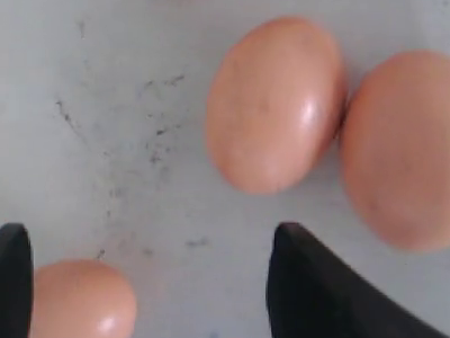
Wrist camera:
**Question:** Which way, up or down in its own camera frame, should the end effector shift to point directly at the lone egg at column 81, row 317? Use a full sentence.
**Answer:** For pointing at the lone egg at column 81, row 317, the required shift in the wrist image is down.

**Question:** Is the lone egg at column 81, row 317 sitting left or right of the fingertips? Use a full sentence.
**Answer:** To grasp the lone egg at column 81, row 317, the jaws have to slide left.

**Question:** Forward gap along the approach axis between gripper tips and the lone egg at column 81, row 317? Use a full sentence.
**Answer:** Along the tool axis, the lone egg at column 81, row 317 sits beyond the tool tip by 5.3 cm.

